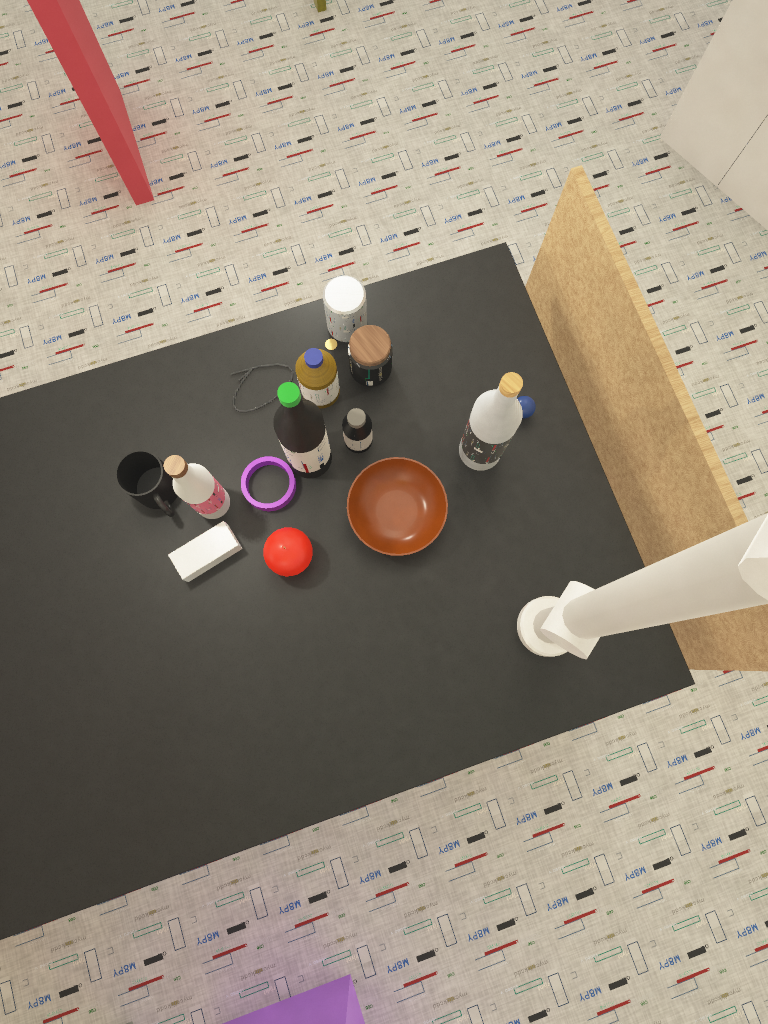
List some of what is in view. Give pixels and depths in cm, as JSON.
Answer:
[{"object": "bottle", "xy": [302, 433], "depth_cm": 100.3}]

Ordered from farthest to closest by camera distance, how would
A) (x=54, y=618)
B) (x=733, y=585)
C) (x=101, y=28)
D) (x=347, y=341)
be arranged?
1. (x=101, y=28)
2. (x=347, y=341)
3. (x=54, y=618)
4. (x=733, y=585)

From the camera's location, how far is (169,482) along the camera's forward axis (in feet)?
3.742

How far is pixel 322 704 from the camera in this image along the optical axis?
112.1 cm

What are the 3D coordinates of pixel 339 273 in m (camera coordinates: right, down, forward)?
(-0.148, -0.792, 2.264)

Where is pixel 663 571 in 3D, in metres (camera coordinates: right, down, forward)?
(0.239, 0.051, 0.583)

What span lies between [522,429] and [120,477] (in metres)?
0.696

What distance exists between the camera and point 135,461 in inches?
45.06

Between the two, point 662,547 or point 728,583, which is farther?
point 662,547

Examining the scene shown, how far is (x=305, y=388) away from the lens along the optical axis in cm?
115.6

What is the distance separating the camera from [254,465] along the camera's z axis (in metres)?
1.184

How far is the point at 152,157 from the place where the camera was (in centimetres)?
235.5

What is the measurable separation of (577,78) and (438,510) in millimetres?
2087

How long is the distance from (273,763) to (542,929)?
3.937 ft

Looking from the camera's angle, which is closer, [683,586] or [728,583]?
[728,583]

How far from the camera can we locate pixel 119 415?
4.027 feet

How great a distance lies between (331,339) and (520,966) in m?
1.698

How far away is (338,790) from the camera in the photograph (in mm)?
1093
